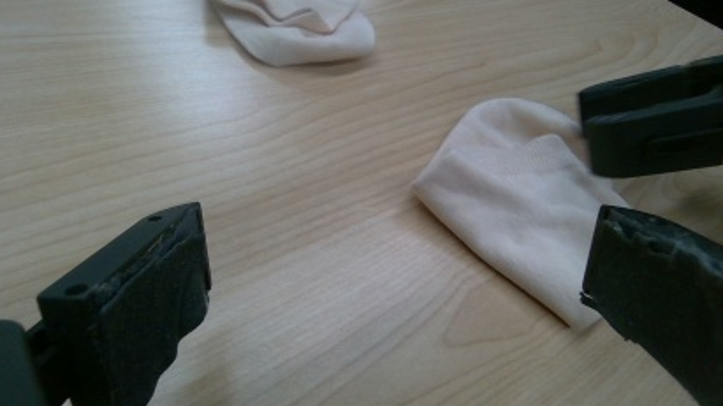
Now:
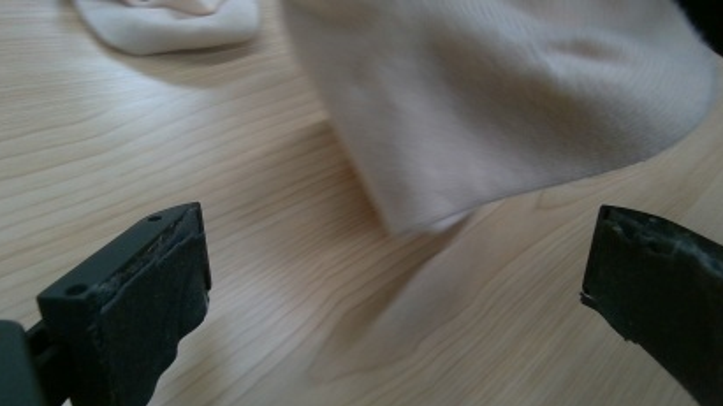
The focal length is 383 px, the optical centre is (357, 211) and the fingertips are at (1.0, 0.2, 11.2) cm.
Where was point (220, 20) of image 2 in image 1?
[346, 38]
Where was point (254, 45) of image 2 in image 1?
[371, 60]
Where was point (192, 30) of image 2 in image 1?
[324, 46]
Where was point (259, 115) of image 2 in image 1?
[377, 120]
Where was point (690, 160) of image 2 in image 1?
out of view
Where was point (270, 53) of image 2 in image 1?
[382, 67]
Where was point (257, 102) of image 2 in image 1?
[375, 109]
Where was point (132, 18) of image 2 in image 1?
[274, 35]
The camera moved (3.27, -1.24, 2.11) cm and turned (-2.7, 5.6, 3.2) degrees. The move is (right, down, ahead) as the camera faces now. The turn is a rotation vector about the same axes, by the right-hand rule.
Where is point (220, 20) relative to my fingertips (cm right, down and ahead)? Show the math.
Match in image 1: (346, 38)
Lens distortion: small
Without the rotation = (346, 38) rotated by (2.7, -5.6, -3.2) degrees = (297, 16)
Parallax in x = 297 - 220 = 77 px
Pixels from centre = 297 - 357 = -60 px
Depth = (focal length * move right - pixels from centre * move ahead) / parallax = (383 * 3.27 - (-60) * 2.11) / 77 = (1252.41 - (-126.6)) / 77 = 1379.01 / 77 = 17.9 cm
Right of the camera = (x - centre x) * depth / focal length = (220 - 357) * 17.9 / 383 = -6.4 cm
Down from the camera = (y - centre y) * depth / focal length = (20 - 211) * 17.9 / 383 = -8.9 cm
Offset = (right, down, depth) - fingertips = (-6.4, -8.9, 17.9) - (1.0, 0.2, 11.2) = (-7.4, -9.1, 6.7) cm
Between the fingers? no
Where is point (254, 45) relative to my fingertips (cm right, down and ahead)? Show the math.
Match in image 1: (371, 60)
Lens distortion: small
Without the rotation = (371, 60) rotated by (2.7, -5.6, -3.2) degrees = (324, 39)
Parallax in x = 324 - 254 = 70 px
Pixels from centre = 324 - 357 = -33 px
Depth = (focal length * move right - pixels from centre * move ahead) / parallax = (383 * 3.27 - (-33) * 2.11) / 70 = (1252.41 - (-69.63)) / 70 = 1322.04 / 70 = 18.9 cm
Right of the camera = (x - centre x) * depth / focal length = (254 - 357) * 18.9 / 383 = -5.1 cm
Down from the camera = (y - centre y) * depth / focal length = (45 - 211) * 18.9 / 383 = -8.2 cm
Offset = (right, down, depth) - fingertips = (-5.1, -8.2, 18.9) - (1.0, 0.2, 11.2) = (-6.1, -8.4, 7.7) cm
Between the fingers? no
